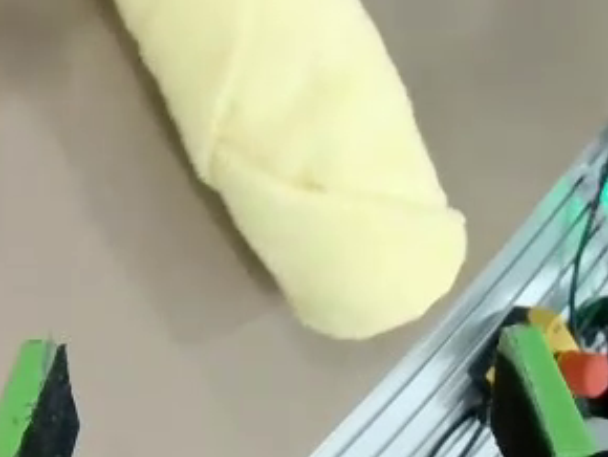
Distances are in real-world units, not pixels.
Point 128,38 and point 284,172 are 8.4 centimetres apart.
Along the camera's viewing axis, point 397,47 is 37.0 centimetres out.
The distance between the camera and point 267,208 comes out to 27.8 centimetres.
